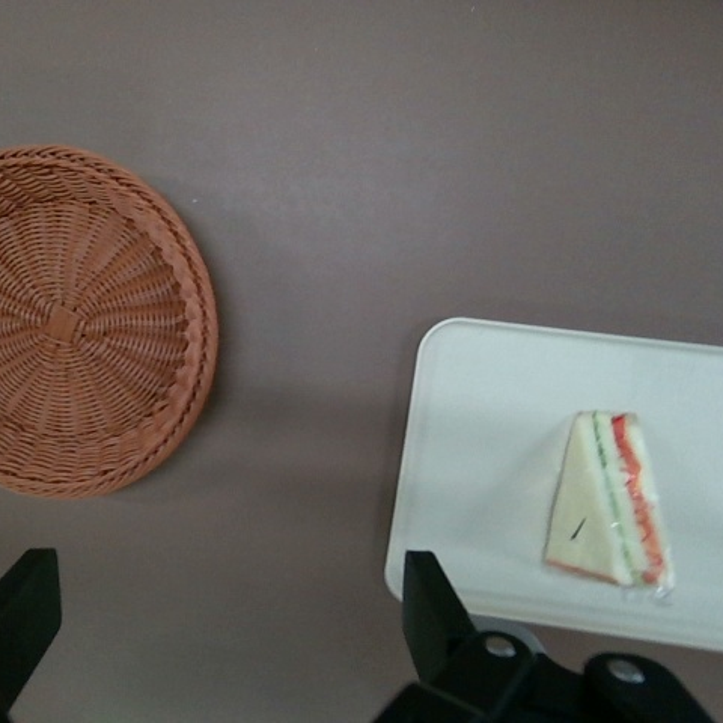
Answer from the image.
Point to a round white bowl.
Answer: I can't answer that: there isn't a round white bowl in the photo.
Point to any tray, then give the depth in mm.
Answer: 472,437, 515mm
